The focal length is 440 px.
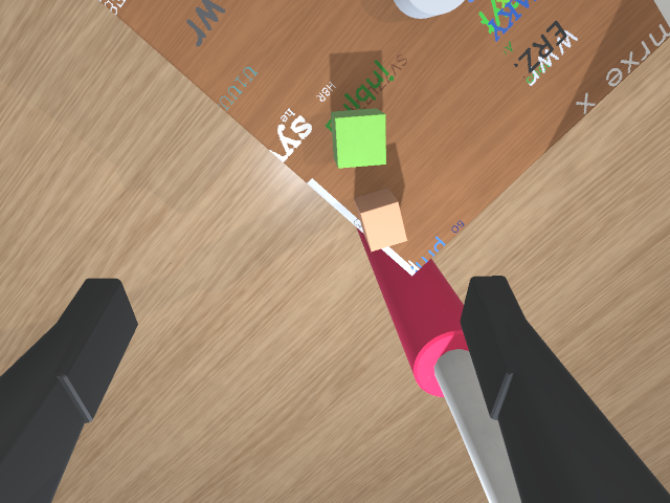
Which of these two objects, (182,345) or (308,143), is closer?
(308,143)

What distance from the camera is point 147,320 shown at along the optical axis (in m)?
1.198

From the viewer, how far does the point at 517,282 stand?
4.148 ft

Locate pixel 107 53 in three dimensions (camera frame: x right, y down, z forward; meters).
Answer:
(-0.483, -0.419, 0.927)

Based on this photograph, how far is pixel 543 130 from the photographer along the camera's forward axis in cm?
39.2

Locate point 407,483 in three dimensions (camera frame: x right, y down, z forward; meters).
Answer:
(0.262, 0.835, 1.573)

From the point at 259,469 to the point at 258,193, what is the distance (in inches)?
38.03

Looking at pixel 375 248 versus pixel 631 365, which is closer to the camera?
pixel 375 248

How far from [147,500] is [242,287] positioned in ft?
2.921

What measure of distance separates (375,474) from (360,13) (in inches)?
60.80

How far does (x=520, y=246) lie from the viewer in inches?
47.91

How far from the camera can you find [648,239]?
4.092ft

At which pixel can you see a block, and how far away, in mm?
[380,219], 367 mm

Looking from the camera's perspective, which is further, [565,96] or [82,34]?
[82,34]

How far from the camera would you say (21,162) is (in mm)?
1000

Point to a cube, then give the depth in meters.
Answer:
(359, 137), 0.340 meters

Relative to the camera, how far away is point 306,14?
33.7 centimetres

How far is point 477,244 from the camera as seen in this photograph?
1.201 metres

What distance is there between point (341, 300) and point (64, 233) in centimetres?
72.7
